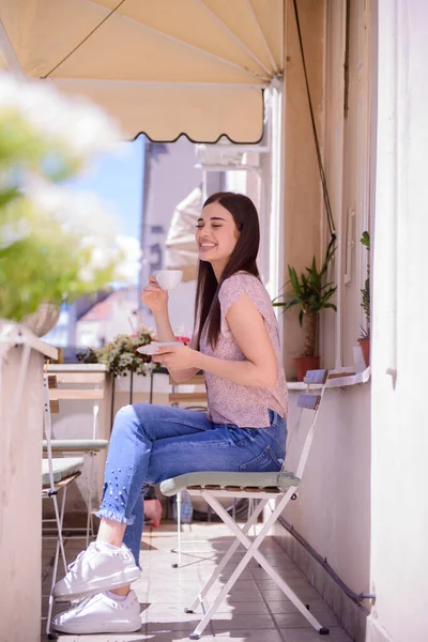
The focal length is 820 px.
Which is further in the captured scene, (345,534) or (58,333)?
(345,534)

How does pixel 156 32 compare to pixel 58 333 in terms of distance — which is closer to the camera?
pixel 58 333

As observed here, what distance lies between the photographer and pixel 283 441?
119 inches

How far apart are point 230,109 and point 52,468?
291 cm

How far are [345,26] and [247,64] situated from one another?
0.83 m

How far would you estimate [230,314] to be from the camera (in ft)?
9.59

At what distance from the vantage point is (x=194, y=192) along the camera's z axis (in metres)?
11.4

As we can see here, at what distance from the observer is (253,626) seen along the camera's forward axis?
3160mm

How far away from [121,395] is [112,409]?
16 cm

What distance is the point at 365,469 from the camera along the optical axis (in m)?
2.93

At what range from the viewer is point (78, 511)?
593 cm

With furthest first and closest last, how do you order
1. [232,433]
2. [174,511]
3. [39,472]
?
[174,511] → [232,433] → [39,472]

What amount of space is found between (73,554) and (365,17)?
3.36 meters

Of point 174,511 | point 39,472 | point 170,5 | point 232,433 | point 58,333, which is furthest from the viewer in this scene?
point 174,511

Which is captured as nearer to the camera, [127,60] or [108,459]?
[108,459]

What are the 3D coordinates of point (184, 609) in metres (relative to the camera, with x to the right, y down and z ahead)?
(-0.12, 1.20, 3.42)

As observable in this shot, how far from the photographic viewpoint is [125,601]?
2883mm

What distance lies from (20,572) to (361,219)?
2710 millimetres

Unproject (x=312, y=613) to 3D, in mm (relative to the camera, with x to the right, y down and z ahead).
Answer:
(405, 1198, 3354)

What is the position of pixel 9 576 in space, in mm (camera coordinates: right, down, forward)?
(-510, 635, 2039)

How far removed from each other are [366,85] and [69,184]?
3.79 metres

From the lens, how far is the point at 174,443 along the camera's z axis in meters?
2.91

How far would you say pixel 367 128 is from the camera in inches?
161
